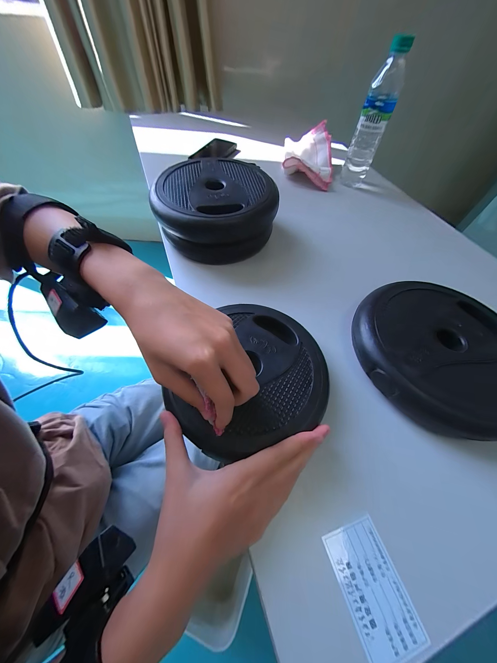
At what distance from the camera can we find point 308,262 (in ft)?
1.385

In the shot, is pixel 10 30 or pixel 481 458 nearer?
pixel 481 458

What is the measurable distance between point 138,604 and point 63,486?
0.789 ft

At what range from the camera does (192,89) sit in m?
0.893

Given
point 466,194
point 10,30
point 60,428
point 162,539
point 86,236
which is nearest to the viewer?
point 162,539

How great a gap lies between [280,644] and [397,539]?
0.405 ft

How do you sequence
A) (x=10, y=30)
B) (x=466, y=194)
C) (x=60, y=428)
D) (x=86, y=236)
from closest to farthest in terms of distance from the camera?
1. (x=86, y=236)
2. (x=60, y=428)
3. (x=10, y=30)
4. (x=466, y=194)

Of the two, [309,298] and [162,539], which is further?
[309,298]

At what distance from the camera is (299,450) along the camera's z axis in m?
0.194

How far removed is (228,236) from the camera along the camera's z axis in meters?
0.342

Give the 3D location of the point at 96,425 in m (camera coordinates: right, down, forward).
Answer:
(-0.283, 0.174, 0.415)

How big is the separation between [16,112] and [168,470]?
1551 millimetres

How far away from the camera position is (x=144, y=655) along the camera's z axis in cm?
13.9

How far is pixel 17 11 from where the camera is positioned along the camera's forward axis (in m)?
0.760

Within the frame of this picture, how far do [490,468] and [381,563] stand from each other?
6.02 inches

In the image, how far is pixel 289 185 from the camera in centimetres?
53.1

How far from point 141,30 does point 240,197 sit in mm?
892

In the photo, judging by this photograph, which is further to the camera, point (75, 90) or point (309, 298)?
point (75, 90)

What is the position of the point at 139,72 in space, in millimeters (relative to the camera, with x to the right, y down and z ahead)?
(-374, -888, 767)

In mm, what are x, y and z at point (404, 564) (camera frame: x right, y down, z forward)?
(133, 199, 191)

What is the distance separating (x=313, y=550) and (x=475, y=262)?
587mm

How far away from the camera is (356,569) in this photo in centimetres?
18.7

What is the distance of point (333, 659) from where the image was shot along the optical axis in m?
0.160
